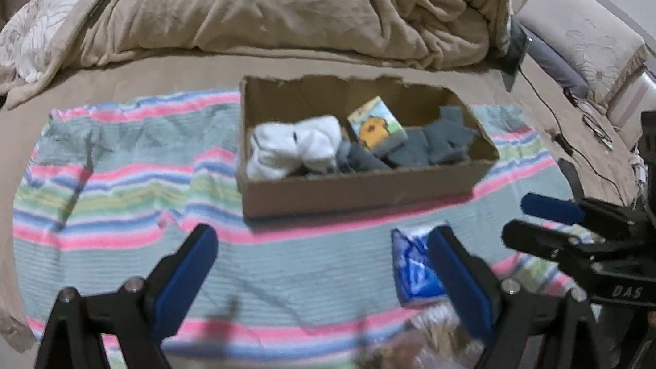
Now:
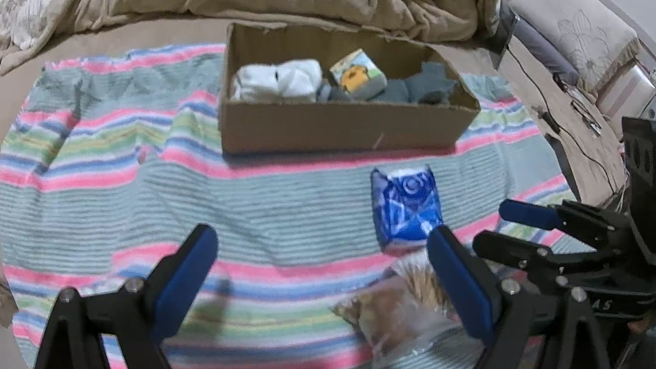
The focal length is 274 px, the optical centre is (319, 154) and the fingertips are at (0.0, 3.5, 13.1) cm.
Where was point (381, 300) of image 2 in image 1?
[401, 352]
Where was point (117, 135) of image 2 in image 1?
[134, 196]
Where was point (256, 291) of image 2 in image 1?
[284, 351]
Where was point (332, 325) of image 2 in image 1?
out of view
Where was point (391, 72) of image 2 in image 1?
[409, 119]
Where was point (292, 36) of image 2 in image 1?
[308, 87]
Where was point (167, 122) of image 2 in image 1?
[183, 180]
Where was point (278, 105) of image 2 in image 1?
[301, 181]
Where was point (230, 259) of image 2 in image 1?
[258, 324]
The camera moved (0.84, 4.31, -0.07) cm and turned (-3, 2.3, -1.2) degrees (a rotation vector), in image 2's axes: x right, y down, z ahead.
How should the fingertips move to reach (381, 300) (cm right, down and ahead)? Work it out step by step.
Match in image 1: (401, 352)
Lens distortion: too large to triangulate
Depth ~ 18.4 cm
Right of the camera ~ 4.8 cm
Down from the camera ~ 11.2 cm
From the fingertips = (right, down, depth) - fingertips = (4.8, 11.2, 18.4) - (0.0, 3.5, 13.1) = (4.8, 7.7, 5.3) cm
If I closed now, would that point be between the fingertips? no
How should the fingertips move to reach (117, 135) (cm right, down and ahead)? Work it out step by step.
Match in image 1: (134, 196)
Lens distortion: too large to triangulate
Depth ~ 21.7 cm
Right of the camera ~ -20.0 cm
Down from the camera ~ -1.8 cm
From the fingertips = (right, down, depth) - fingertips = (-20.0, -1.8, 21.7) - (0.0, 3.5, 13.1) = (-20.0, -5.3, 8.6) cm
If I closed now, would that point be between the fingertips? no
